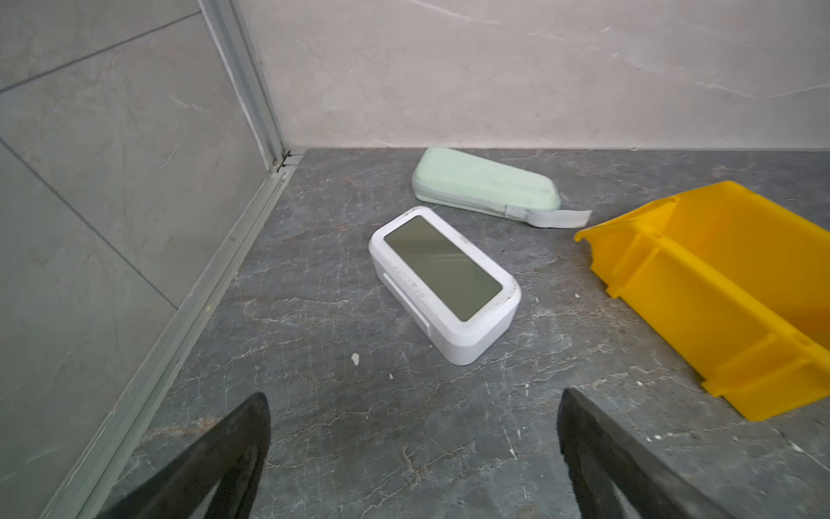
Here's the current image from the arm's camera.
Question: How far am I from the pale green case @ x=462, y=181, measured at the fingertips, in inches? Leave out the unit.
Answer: 11.3

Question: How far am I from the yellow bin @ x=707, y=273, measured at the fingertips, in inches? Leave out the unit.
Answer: 9.1

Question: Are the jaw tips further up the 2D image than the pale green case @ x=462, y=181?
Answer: no

